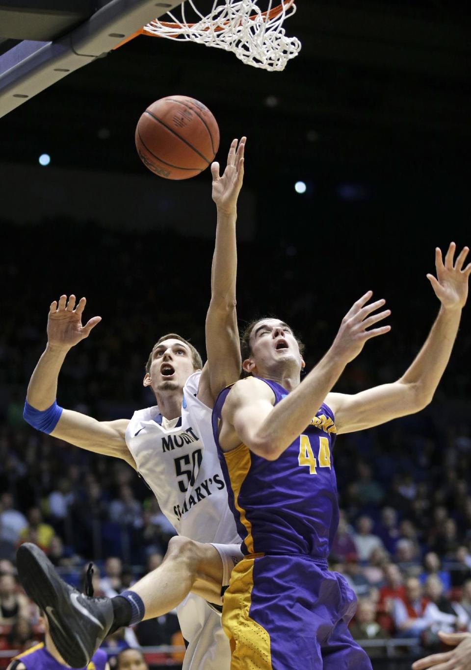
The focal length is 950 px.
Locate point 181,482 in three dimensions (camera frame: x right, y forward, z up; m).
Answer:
(-0.24, 4.18, -0.65)

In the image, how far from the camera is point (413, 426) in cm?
1470

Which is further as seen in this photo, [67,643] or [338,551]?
[338,551]

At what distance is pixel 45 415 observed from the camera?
4410 mm

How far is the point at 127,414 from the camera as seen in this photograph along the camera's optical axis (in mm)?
12922

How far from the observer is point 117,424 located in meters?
4.62

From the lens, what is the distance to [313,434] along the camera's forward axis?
3602 millimetres

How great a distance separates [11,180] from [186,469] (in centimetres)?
1183

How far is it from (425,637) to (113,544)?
3.34 metres

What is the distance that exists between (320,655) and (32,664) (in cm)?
225

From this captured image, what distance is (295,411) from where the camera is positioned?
3.07 m

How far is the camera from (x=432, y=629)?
28.5ft

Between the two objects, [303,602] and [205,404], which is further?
[205,404]

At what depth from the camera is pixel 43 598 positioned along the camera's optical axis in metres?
2.97

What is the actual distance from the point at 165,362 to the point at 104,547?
5942 mm

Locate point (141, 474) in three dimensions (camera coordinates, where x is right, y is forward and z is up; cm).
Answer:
(-44, 443, -65)

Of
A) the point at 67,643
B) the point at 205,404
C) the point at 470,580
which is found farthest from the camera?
the point at 470,580

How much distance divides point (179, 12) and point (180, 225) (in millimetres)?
8079

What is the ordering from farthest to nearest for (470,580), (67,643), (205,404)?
1. (470,580)
2. (205,404)
3. (67,643)

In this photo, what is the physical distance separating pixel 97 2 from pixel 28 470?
835cm

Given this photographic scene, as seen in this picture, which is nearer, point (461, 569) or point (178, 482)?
point (178, 482)

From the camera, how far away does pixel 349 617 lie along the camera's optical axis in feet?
11.7

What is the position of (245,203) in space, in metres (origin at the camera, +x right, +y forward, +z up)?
(0.17, 16.36, 2.27)
